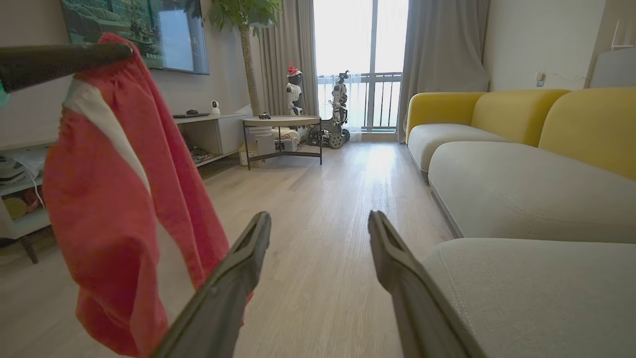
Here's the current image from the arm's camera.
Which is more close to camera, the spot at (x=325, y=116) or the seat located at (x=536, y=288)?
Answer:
The seat located at (x=536, y=288), it seems.
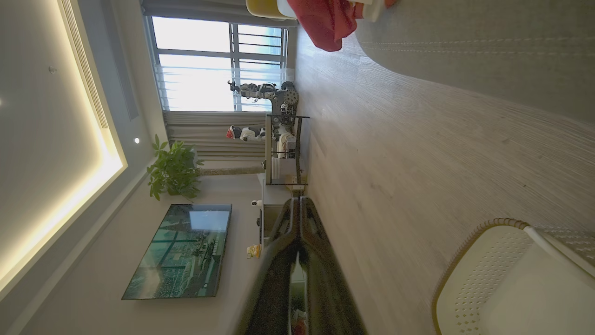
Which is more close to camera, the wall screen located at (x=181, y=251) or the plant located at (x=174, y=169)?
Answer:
The wall screen, it seems.
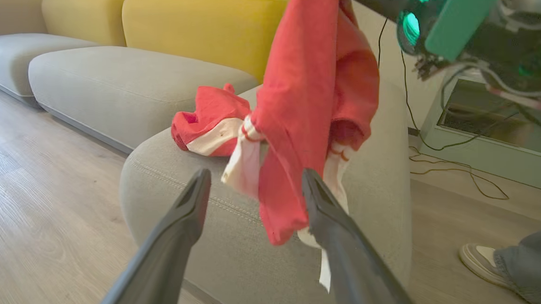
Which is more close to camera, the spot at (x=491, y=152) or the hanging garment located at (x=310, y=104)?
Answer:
The hanging garment located at (x=310, y=104), it seems.
